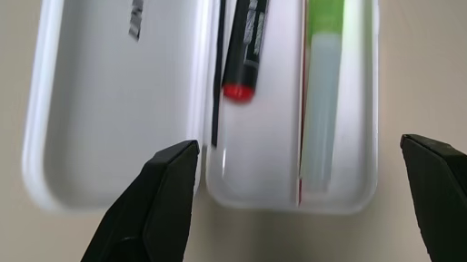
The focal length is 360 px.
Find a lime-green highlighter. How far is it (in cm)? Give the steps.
Location: (325, 8)
Edge pixels: (307, 81), (338, 82)
Size in the image = √((338 - 307)² + (82 - 81)²) = 31 px
Actual size ≈ 1.5 cm
Distance = focal length · actual size / size in the image = 360 · 1.5 / 31 = 17.4 cm
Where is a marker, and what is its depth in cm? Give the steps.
Location: (243, 59)
Edge pixels: (236, 6), (266, 11)
Size in the image = √((266 - 236)² + (11 - 6)²) = 30 px
Actual size ≈ 1.6 cm
Distance = focal length · actual size / size in the image = 360 · 1.6 / 30 = 19.2 cm
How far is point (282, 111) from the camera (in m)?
0.19
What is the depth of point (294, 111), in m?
0.19
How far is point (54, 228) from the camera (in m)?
0.20
